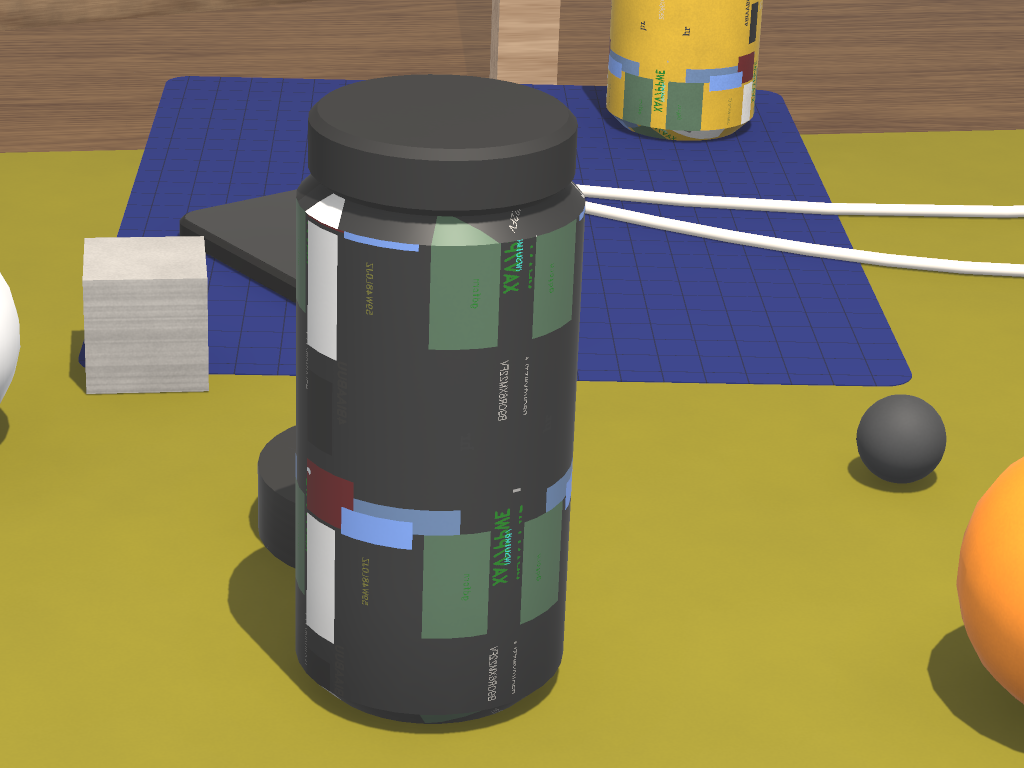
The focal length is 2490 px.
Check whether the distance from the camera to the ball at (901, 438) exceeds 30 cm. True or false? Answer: True
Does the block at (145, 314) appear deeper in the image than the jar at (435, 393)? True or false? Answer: True
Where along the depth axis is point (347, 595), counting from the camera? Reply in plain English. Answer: The distance from the camera to point (347, 595) is 56.5 cm.
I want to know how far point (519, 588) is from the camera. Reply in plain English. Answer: Point (519, 588) sits 56.6 cm from the camera.
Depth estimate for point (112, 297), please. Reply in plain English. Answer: From the lens, point (112, 297) is about 73.4 cm away.
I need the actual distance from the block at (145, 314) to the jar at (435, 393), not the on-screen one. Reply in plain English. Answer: In the real scene, the block at (145, 314) and the jar at (435, 393) are separated by 22.0 cm, point to point.
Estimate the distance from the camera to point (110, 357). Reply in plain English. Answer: The depth at point (110, 357) is 74.1 cm.
